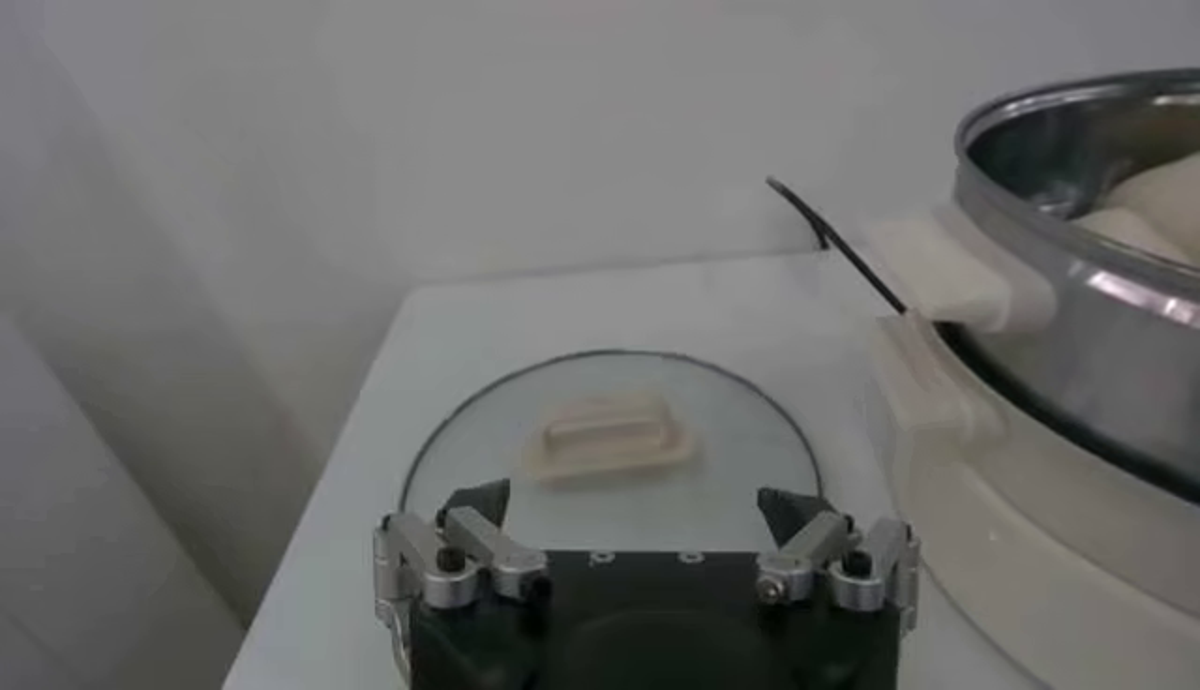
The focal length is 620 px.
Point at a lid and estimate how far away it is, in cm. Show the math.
Position in the image: (694, 477)
Endpoints: (425, 447), (811, 453)
Apparent span = sqrt((811 - 425)^2 + (453 - 447)^2) = 386 px
Physical span: about 27.7 cm
Depth = focal length * physical span / apparent span = 620 * 27.7 / 386 = 44.5 cm
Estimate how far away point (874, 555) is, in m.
0.158
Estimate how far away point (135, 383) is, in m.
0.709
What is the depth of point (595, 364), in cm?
51.7
